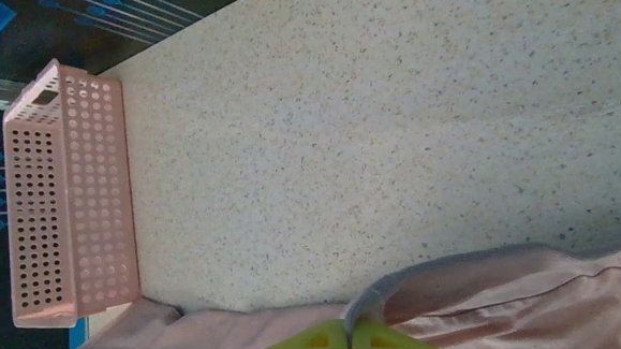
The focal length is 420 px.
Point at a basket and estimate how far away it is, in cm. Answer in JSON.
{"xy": [72, 243], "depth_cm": 50.0}
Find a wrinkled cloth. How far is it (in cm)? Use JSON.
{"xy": [585, 331], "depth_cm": 23.0}
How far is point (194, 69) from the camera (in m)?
0.485
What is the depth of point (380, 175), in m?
0.329
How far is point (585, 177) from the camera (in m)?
0.243
